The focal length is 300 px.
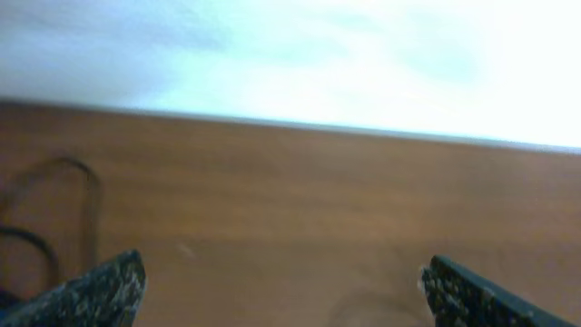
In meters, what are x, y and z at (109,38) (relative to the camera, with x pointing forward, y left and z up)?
(0.269, 0.168, 0.116)

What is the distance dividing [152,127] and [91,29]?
131 mm

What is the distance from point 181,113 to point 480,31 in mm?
339

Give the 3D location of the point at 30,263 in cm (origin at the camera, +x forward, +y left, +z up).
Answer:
(29.2, 26.0, -10.0)

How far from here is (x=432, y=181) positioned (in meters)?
0.40

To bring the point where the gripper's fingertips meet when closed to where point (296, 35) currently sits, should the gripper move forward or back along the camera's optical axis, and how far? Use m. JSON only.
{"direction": "forward", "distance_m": 0.176}

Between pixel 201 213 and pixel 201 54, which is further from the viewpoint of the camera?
pixel 201 213

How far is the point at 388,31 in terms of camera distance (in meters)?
0.27

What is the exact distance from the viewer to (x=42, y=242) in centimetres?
30.0

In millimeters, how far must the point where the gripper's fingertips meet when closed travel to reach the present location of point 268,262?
247

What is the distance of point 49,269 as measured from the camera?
29.2cm

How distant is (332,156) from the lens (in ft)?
1.29

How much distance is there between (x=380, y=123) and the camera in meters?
0.41

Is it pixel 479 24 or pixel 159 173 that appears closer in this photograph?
pixel 479 24

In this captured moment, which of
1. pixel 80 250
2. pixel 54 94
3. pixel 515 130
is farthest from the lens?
pixel 515 130

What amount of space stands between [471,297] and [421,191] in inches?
13.59

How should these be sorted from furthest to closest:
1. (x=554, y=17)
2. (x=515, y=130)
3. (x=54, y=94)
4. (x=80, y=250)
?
(x=515, y=130)
(x=54, y=94)
(x=80, y=250)
(x=554, y=17)

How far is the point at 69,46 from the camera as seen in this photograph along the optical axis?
27.7cm

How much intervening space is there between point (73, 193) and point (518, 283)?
54.2cm

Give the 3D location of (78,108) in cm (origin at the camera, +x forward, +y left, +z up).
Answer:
(36.1, 26.3, 6.9)

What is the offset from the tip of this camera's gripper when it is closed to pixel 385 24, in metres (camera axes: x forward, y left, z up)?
(0.166, -0.085, 0.158)

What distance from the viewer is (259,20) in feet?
0.84

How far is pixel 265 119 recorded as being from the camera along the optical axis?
0.40m

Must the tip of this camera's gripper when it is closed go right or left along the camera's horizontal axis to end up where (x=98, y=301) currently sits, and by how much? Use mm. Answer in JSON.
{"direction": "left", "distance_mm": 46}

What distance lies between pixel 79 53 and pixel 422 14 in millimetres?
322

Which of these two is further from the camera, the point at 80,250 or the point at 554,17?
the point at 80,250

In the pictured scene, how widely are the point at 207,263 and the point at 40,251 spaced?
0.17m
